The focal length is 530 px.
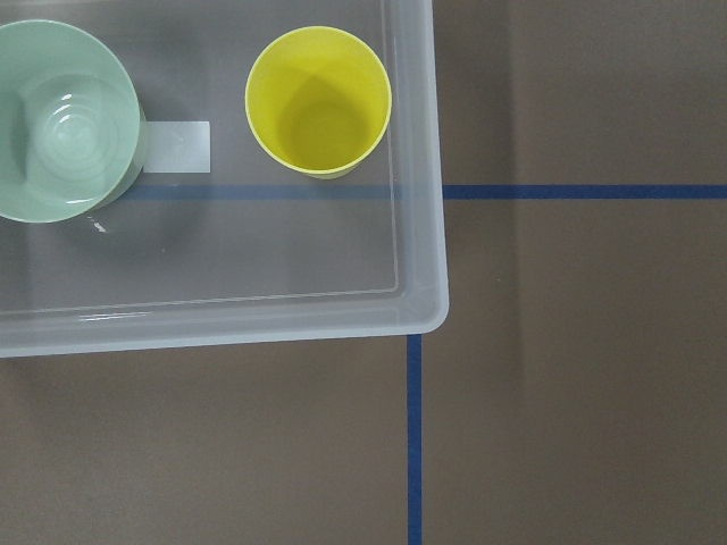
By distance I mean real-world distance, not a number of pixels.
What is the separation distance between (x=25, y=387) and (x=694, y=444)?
463 millimetres

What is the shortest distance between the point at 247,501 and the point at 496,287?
225 mm

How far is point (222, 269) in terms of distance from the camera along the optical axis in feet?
1.175

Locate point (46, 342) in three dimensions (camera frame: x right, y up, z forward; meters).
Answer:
(-0.165, -0.035, 0.274)

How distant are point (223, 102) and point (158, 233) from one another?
0.098 m

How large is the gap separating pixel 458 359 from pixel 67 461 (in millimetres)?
275

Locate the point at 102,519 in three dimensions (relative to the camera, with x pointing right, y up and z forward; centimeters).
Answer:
(-17.8, -16.6, 35.9)

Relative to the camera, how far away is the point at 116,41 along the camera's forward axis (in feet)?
1.162

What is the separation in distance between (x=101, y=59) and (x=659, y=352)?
1.356 ft

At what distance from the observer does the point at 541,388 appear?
1.200 ft

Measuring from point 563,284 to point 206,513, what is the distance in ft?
0.957

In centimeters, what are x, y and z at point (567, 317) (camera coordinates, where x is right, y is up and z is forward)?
(14.1, -2.9, 36.5)

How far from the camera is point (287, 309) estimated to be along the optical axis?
36.0 cm

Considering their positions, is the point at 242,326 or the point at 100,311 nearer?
the point at 242,326

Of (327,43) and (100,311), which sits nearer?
(327,43)

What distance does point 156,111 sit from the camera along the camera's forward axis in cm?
35.5

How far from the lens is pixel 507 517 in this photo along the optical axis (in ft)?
1.203

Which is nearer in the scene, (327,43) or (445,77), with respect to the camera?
(327,43)

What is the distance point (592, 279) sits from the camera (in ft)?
1.198

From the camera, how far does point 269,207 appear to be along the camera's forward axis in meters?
0.358

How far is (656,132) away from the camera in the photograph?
36.4cm
